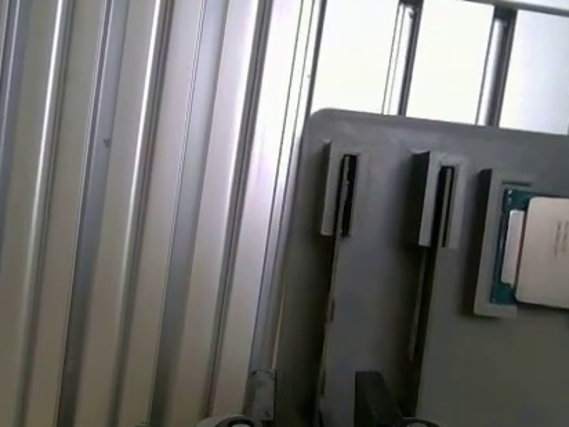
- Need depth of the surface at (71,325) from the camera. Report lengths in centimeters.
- Roughly 22.9 cm from the viewpoint.
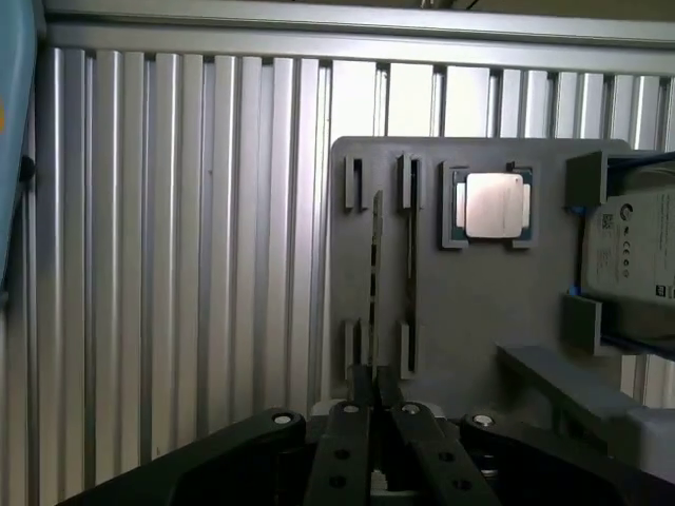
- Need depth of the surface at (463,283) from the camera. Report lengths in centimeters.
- Roughly 28.4 cm from the viewpoint.
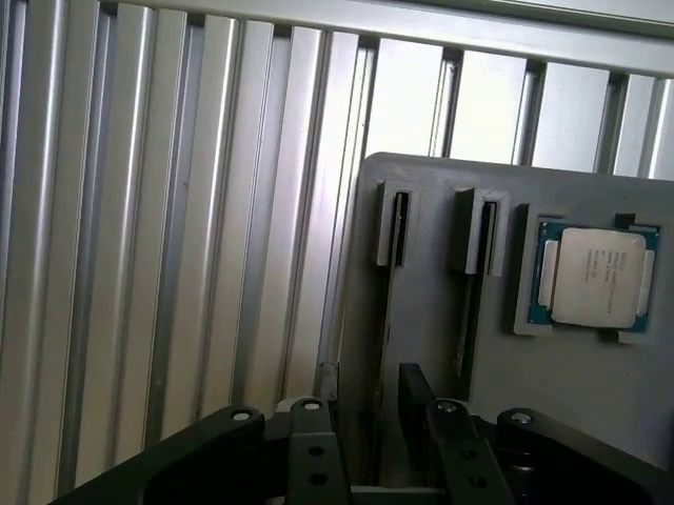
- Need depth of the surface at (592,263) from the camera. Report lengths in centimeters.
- Roughly 17.7 cm from the viewpoint.
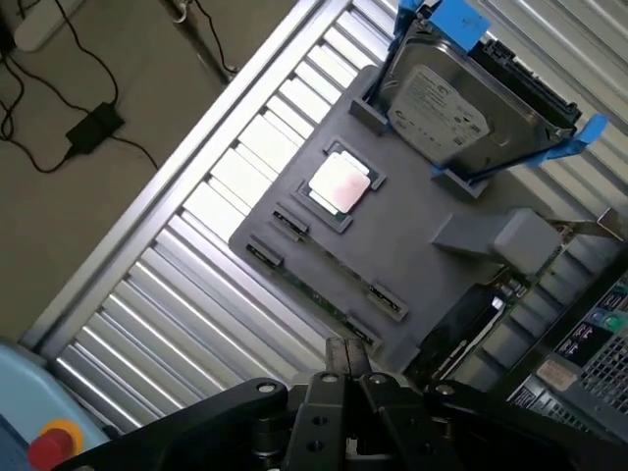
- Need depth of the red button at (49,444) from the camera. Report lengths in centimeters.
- Roughly 30.0 cm from the viewpoint.
